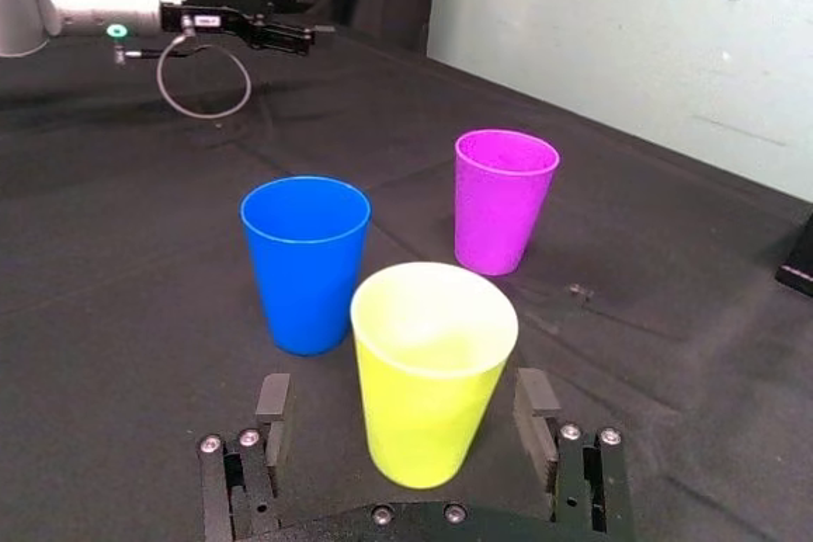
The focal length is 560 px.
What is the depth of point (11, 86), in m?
0.623
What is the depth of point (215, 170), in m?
0.476
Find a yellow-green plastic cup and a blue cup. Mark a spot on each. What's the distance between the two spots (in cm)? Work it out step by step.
Yellow-green plastic cup: pixel (437, 330), depth ≈ 24.3 cm
Blue cup: pixel (305, 222), depth ≈ 31.2 cm
Gap in the image plane ≈ 8.1 cm
Depth gap = 31.2 − 24.3 = 6.9 cm
Total distance = √(gap in the image plane² + depth gap²) = √(8.1² + 6.9²) = 10.6 cm
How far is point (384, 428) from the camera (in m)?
0.217
